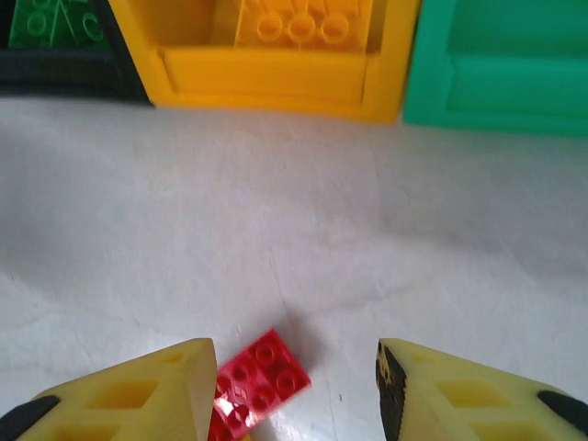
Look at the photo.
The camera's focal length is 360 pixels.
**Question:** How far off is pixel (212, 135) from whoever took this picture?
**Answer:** Relative to the camera, pixel (212, 135) sits at a depth of 20.6 centimetres.

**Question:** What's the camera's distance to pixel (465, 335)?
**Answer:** Pixel (465, 335) appears at a camera distance of 16.9 centimetres.

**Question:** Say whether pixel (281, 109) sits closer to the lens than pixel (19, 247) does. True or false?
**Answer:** True.

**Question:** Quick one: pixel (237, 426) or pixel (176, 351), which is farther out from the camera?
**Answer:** Ranking pixel (176, 351) and pixel (237, 426) by depth, the farther comes out as pixel (237, 426).

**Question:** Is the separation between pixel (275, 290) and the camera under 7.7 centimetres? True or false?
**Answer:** False.

